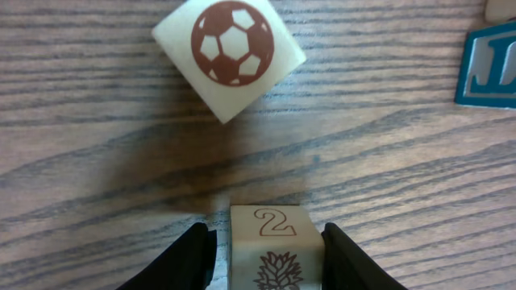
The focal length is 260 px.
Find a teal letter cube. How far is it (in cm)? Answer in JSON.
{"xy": [493, 65], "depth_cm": 9.6}
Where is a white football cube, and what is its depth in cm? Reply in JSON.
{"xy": [230, 48], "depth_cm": 6.8}
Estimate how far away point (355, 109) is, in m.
0.107
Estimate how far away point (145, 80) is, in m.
0.095
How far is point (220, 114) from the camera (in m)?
0.072
